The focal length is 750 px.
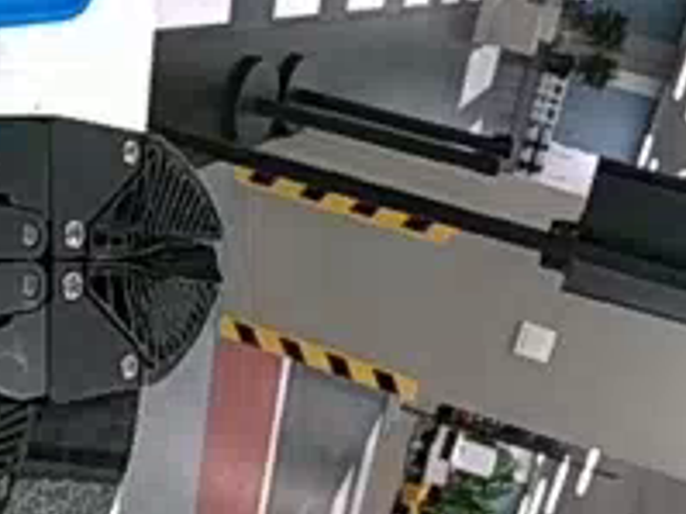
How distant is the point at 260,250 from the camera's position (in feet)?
8.778

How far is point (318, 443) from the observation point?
486.1 cm

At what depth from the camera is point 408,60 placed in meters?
4.362

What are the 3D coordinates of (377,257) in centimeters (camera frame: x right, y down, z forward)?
(12.4, 0.1, 253.5)

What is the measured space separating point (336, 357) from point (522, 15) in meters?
4.738

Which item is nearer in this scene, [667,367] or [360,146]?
[667,367]

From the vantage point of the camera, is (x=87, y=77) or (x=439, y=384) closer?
(x=87, y=77)

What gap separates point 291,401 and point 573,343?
2.022 meters

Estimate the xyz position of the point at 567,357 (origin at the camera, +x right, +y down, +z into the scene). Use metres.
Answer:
(0.748, 0.335, 2.412)

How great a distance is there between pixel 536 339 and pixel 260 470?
197.6 centimetres

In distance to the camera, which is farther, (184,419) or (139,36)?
(184,419)

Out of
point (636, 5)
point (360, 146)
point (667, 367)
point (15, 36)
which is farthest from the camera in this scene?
point (636, 5)

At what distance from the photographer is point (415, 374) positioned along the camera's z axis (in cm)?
262.3

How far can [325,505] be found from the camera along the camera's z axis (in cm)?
563.8

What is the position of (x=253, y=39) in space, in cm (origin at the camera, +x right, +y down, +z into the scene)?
(-27.8, -70.0, 247.3)

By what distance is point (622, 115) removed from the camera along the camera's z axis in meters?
10.894

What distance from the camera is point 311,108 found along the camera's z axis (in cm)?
259.0

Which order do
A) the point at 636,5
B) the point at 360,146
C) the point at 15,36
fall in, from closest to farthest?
the point at 15,36 → the point at 360,146 → the point at 636,5

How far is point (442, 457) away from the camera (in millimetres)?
8966

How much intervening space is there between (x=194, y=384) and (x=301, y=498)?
7.475 feet

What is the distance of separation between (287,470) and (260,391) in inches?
40.19

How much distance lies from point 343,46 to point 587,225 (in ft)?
6.363

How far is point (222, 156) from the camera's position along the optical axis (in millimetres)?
1828
